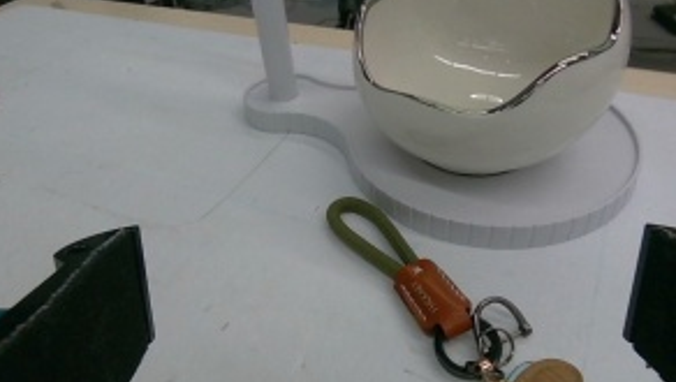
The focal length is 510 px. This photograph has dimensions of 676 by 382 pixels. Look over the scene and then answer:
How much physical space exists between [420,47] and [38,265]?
24.7 centimetres

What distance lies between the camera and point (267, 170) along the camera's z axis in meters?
0.318

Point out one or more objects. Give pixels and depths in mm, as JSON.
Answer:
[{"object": "strap keychain", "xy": [445, 311], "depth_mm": 211}]

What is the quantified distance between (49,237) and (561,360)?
0.895ft

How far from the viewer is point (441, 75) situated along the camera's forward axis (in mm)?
309

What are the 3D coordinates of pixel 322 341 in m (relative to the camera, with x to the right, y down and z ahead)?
(-0.007, 0.066, 0.218)

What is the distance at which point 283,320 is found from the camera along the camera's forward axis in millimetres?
227

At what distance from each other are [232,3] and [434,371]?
7.694 ft

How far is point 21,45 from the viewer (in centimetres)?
51.7

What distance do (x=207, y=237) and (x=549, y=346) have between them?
179 mm

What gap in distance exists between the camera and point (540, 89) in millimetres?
212

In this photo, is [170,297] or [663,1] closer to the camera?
[170,297]

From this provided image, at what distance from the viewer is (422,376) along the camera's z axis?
202 mm

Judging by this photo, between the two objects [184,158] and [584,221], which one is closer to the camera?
[584,221]

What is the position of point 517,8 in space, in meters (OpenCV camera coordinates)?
(0.099, -0.101, 0.285)

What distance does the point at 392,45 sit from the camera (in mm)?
288

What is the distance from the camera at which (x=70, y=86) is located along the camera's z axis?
43.3cm
